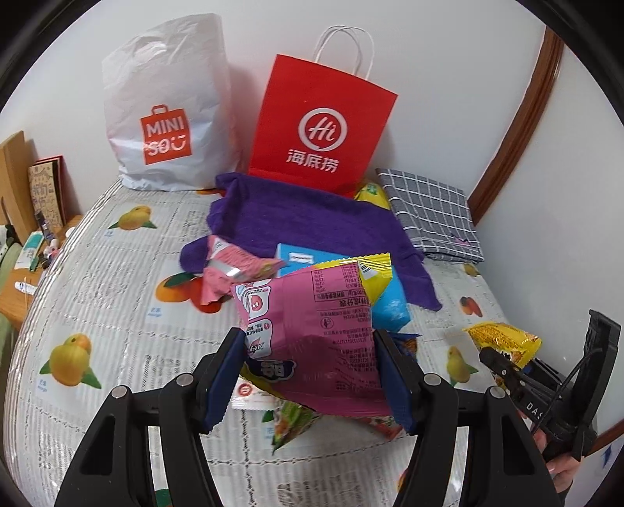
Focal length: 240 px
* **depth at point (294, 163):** 415 mm.
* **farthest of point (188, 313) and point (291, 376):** Point (188, 313).
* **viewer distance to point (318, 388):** 106 mm.
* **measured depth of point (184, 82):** 231 mm.
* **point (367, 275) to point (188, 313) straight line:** 197 mm.
